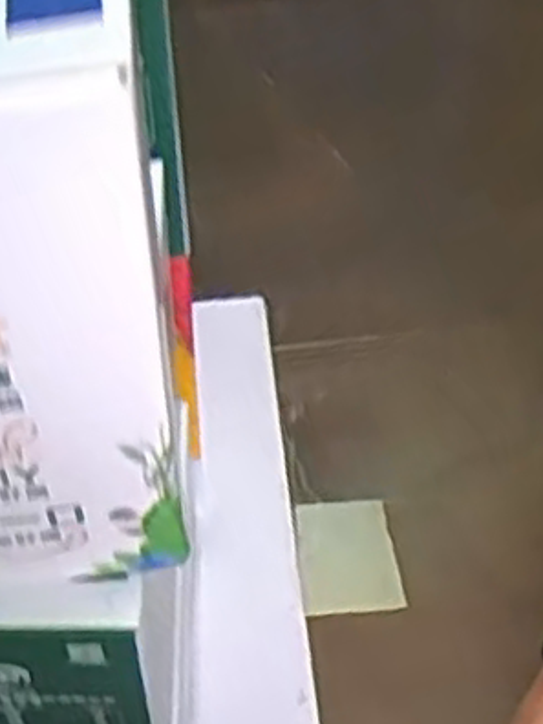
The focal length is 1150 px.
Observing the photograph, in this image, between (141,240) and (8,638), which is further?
(8,638)

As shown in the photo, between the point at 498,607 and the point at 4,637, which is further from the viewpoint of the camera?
the point at 498,607

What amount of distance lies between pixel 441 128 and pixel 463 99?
1.96 inches

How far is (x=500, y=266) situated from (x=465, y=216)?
3.19 inches

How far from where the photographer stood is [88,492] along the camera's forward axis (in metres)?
0.416

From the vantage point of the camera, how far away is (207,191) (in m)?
1.692

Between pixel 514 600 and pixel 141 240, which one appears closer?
pixel 141 240

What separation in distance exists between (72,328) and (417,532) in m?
0.781

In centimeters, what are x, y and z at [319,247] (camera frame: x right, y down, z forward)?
(7.0, -17.2, 180.6)

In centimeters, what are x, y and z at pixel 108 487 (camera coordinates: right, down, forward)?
(-5.9, 4.6, 41.5)

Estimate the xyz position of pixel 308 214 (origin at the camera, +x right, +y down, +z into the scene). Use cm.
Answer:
(5.2, -21.8, 177.7)

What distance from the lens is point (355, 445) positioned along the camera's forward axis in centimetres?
124.8

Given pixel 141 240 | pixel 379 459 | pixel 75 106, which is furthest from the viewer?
pixel 379 459

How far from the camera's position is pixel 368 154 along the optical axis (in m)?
1.609

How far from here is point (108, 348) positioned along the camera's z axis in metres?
0.360

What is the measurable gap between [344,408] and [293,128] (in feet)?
1.816

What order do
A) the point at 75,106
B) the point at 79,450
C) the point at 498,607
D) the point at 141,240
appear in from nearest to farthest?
the point at 75,106, the point at 141,240, the point at 79,450, the point at 498,607

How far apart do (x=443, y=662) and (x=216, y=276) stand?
2.933 ft

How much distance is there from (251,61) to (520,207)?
0.410m

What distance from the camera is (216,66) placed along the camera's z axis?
5.172 feet

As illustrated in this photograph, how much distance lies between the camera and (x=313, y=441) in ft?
4.076

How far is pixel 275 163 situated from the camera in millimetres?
1707

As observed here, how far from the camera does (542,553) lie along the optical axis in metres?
1.083
